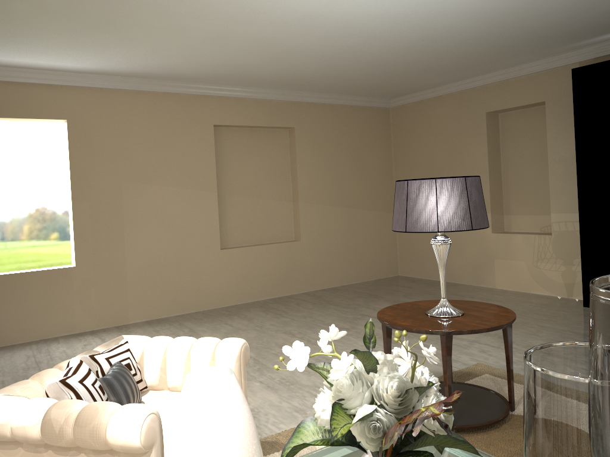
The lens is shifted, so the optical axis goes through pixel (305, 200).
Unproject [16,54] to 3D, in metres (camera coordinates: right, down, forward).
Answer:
(-2.27, -1.15, 4.15)

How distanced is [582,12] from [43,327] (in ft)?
16.6

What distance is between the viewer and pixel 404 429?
1.30m

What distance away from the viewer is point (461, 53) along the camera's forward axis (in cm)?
484

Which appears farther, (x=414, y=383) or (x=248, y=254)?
(x=248, y=254)

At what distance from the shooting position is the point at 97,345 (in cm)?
434

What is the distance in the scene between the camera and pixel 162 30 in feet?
12.3

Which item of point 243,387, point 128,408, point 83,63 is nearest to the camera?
point 128,408

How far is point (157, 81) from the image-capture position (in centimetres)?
524

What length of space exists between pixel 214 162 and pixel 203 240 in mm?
837

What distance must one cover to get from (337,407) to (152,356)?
1.25 meters

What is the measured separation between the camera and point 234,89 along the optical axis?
5.72m

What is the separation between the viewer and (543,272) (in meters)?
5.34

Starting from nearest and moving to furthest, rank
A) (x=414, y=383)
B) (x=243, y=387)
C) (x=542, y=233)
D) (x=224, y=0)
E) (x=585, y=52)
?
1. (x=414, y=383)
2. (x=243, y=387)
3. (x=224, y=0)
4. (x=585, y=52)
5. (x=542, y=233)

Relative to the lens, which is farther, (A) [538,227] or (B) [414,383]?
(A) [538,227]

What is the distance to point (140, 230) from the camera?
5144 mm

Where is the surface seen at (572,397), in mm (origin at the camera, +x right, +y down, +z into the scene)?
(446, 329, 878)

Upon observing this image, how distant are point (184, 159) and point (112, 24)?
78.6 inches

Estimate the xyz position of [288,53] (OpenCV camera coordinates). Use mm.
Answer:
(-146, -1263, 4528)

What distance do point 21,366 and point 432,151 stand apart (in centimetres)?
483

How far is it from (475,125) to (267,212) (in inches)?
101

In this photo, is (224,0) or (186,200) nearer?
(224,0)

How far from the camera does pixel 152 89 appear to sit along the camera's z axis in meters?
5.21
